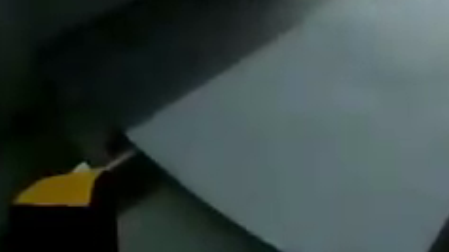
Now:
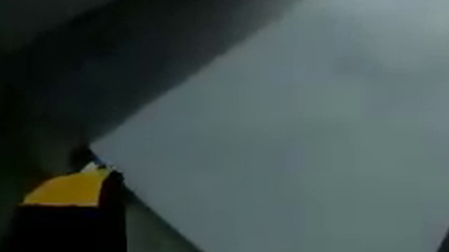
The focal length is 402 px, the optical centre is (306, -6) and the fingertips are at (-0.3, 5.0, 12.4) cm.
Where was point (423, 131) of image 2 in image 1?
[430, 131]
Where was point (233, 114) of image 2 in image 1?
[260, 110]
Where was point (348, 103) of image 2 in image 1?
[364, 104]
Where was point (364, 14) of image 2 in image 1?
[380, 24]
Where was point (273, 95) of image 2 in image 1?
[297, 94]
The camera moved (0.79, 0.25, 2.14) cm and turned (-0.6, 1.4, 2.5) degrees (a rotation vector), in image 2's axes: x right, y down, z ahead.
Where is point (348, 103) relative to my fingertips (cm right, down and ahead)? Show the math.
In image 1: (364, 104)
Lens distortion: too large to triangulate
Depth ≈ 16.1 cm
Right of the camera = (x - centre x) × depth / focal length = (348 - 306) × 16.1 / 402 = 1.7 cm
Down from the camera = (y - centre y) × depth / focal length = (103 - (-6)) × 16.1 / 402 = 4.4 cm
From the fingertips = (right, down, depth) - fingertips = (1.7, 4.4, 16.1) - (-0.3, 5.0, 12.4) = (2.0, -0.6, 3.7) cm
Would closing now pinch that exact spot? no
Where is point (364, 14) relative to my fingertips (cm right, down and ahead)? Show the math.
In image 1: (380, 24)
Lens distortion: small
Corrected for the turn = (380, 24) rotated by (0.6, -1.4, -2.5) degrees = (371, 17)
Shift in x = 371 - 364 = 7 px, too small to triangulate
Depth ≈ 23.8 cm
Right of the camera = (x - centre x) × depth / focal length = (364 - 306) × 23.8 / 402 = 3.4 cm
Down from the camera = (y - centre y) × depth / focal length = (14 - (-6)) × 23.8 / 402 = 1.2 cm
From the fingertips = (right, down, depth) - fingertips = (3.4, 1.2, 23.8) - (-0.3, 5.0, 12.4) = (3.7, -3.8, 11.4) cm
Would closing now pinch that exact spot? no
